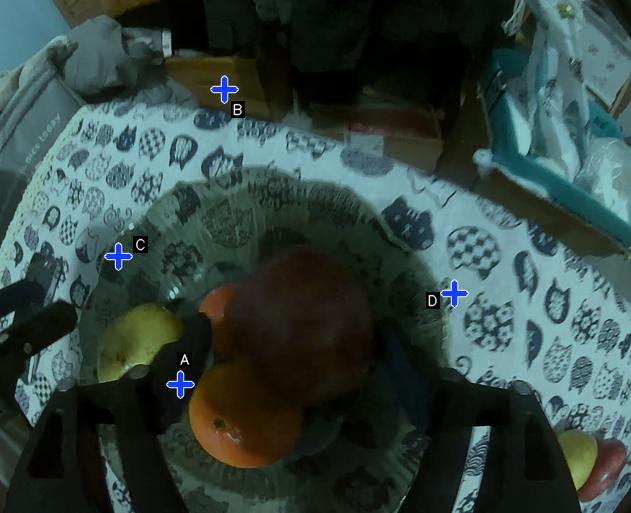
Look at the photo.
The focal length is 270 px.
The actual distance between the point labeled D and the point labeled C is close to 10.2 in.
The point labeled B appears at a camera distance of 23.1 in.
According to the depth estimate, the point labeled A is 2.8 in from the camera.
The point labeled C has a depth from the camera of 7.4 in.
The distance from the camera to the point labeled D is 6.2 in.
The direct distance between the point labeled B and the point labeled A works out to 28.6 in.
